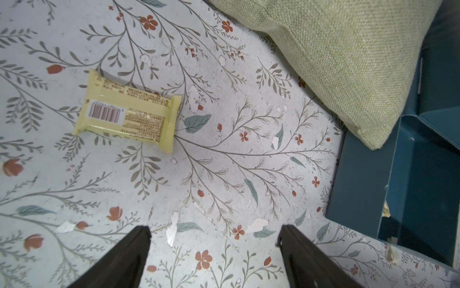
the green cushion seen at (350, 44) left-right relation to gripper: Right.
the green cushion seen at (350, 44) along-axis distance ahead of gripper: 9 centimeters.
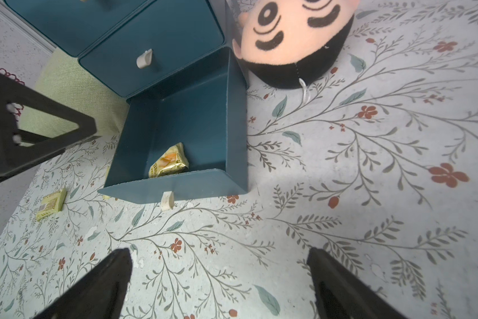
the yellow cookie packet seen at (171, 164) left-right relation to gripper: Left.
the yellow cookie packet seen at (171, 164) along-axis distance ahead of gripper: 16 centimeters.
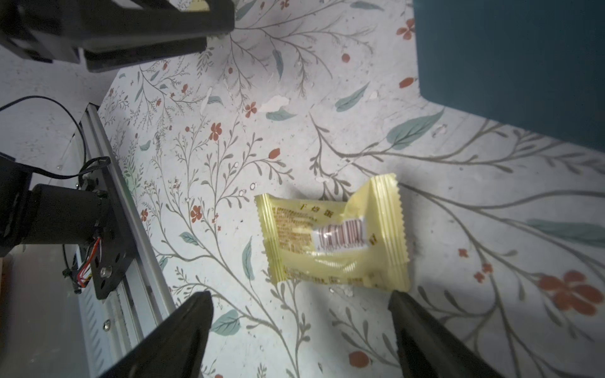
the yellow cookie packet seen at (331, 242) left-right relation to gripper: Right.
the yellow cookie packet seen at (331, 242) along-axis distance ahead of gripper: 2 centimeters.
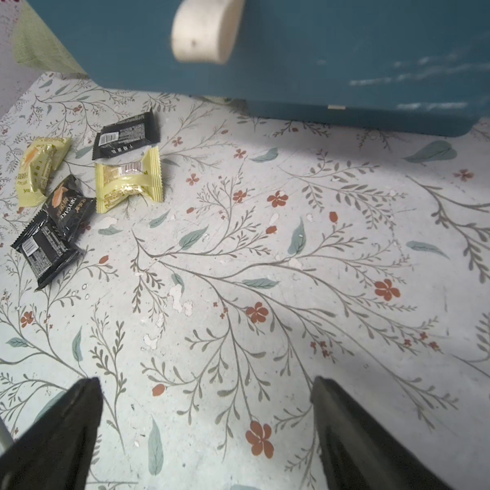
the black packet seen at (133, 133) left-right relation to gripper: Left.
the black packet seen at (133, 133) along-axis distance ahead of gripper: 30 centimeters.
